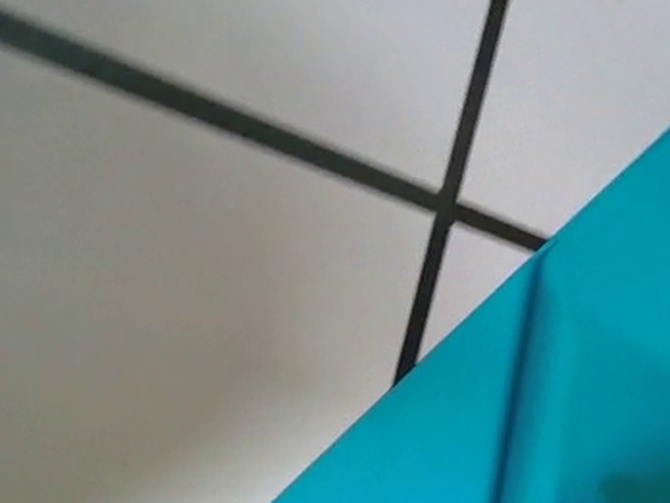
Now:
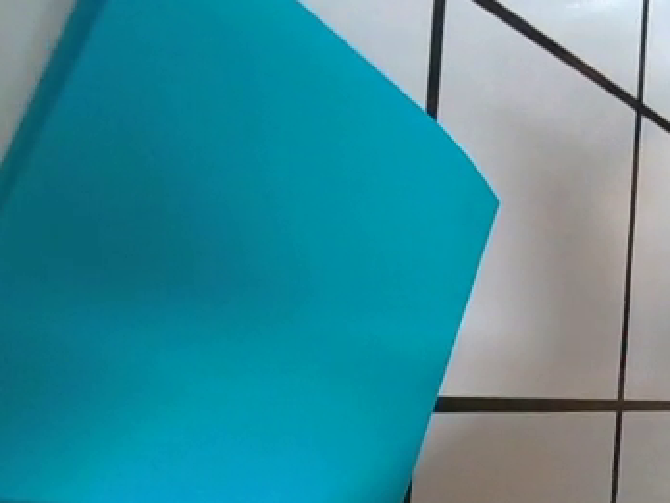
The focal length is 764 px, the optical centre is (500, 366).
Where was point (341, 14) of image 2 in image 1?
out of view
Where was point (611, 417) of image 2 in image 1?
out of view
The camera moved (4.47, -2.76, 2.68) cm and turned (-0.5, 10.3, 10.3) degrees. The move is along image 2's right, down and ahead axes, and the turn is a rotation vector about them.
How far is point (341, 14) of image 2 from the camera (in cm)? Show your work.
Match in image 1: out of view, so can't triangulate
Depth by eye: about 15.3 cm
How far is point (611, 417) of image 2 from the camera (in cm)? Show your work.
Match in image 1: out of view, so can't triangulate
Depth by eye: about 25.0 cm
